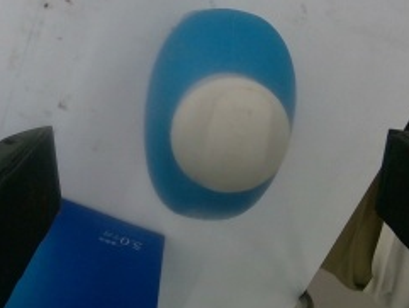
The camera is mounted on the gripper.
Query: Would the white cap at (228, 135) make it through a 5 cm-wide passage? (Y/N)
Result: Y
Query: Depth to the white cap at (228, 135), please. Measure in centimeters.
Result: Somewhere near 9.2 cm.
